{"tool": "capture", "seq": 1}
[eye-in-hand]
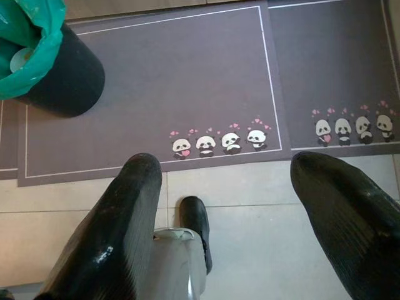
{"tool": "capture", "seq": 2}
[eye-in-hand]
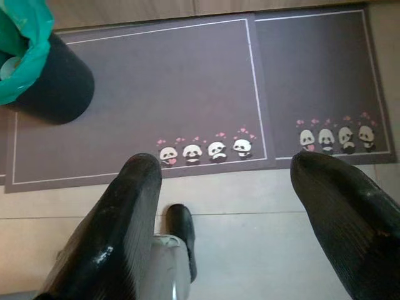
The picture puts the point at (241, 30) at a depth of 73.2 centimetres.
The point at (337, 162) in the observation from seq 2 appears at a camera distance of 8.1 centimetres.
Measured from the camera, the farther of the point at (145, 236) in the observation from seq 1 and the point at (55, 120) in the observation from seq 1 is the point at (55, 120) in the observation from seq 1.
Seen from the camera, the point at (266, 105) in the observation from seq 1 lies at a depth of 67.2 centimetres.
